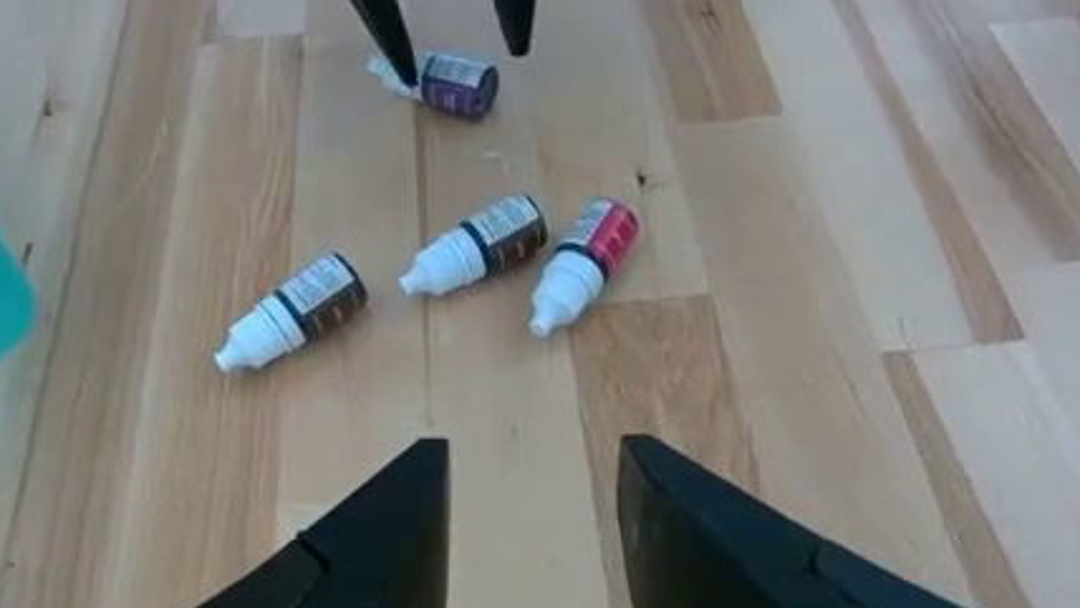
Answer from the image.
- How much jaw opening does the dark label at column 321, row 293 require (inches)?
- 0.8 inches
